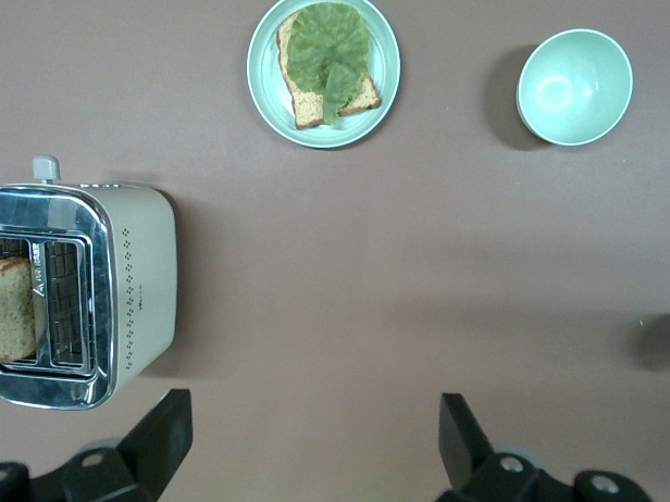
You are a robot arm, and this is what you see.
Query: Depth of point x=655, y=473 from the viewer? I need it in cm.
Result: 63.1 centimeters.
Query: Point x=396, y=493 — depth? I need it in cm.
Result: 66.2 centimeters.
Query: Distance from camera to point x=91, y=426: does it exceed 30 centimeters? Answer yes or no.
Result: Yes.
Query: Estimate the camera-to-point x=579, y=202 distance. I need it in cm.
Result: 57.6 centimeters.
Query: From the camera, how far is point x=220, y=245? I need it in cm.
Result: 61.5 centimeters.
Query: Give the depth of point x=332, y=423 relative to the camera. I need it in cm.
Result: 64.9 centimeters.
